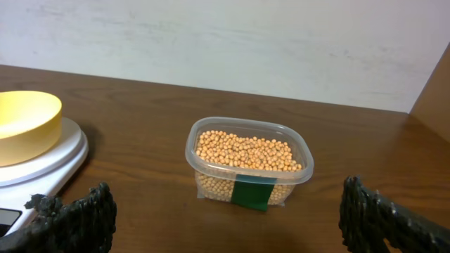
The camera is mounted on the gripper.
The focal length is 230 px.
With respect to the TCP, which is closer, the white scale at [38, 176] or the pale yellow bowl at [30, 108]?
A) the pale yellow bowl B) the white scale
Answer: B)
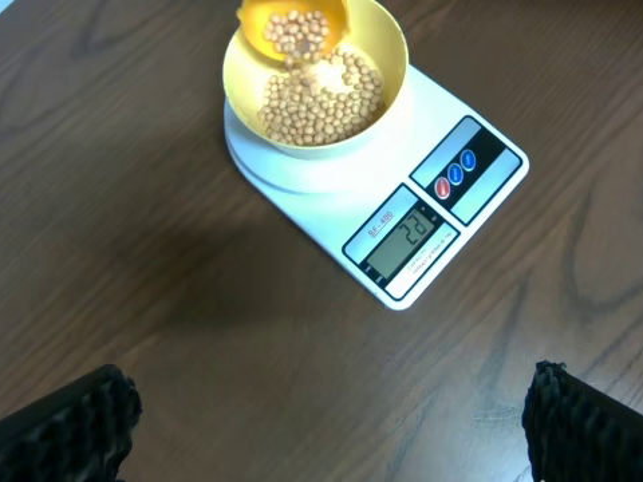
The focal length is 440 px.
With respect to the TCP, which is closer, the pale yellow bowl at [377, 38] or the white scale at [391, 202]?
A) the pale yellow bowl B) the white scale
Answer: B)
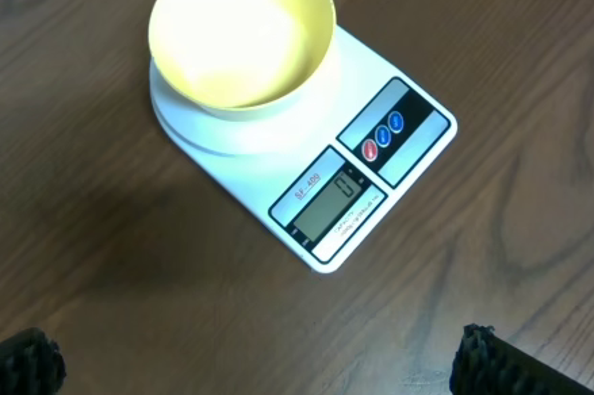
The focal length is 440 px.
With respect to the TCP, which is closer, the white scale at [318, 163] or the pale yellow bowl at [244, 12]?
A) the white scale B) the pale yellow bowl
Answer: A)
